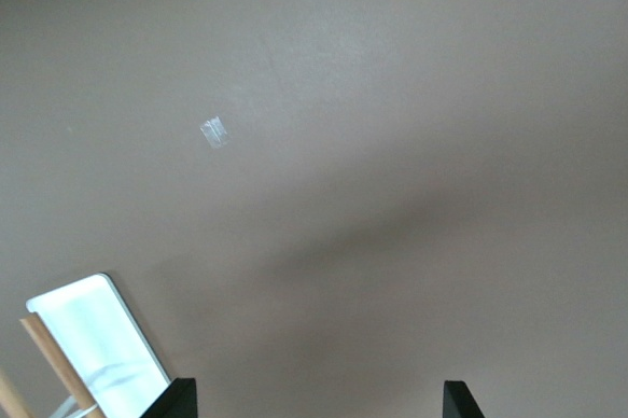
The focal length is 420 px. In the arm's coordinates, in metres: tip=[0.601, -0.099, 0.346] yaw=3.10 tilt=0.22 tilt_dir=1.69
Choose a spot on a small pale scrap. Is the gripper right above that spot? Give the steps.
Small pale scrap: pixel (213, 131)
Spot straight below the gripper: (328, 196)
Error right in the picture ≈ -0.126 m
Error up in the picture ≈ 0.078 m
Picture right, in the arm's axes = (cos(yaw), sin(yaw)) = (cos(3.10), sin(3.10)) = (-0.999, 0.042)
Picture up, in the arm's axes = (-sin(yaw), cos(yaw)) = (-0.042, -0.999)
Move = error right × picture right + error up × picture up = -0.126 × (-0.999, 0.042) + 0.078 × (-0.042, -0.999) = (0.123, -0.083) m
Goal = tip + move = (0.601, -0.099) + (0.123, -0.083) = (0.724, -0.182) m
Length of the move = √(0.123² + (-0.083)²) = 0.148 m
Lined up (within 0.02 m)? 0.148 ≥ 0.02, so no
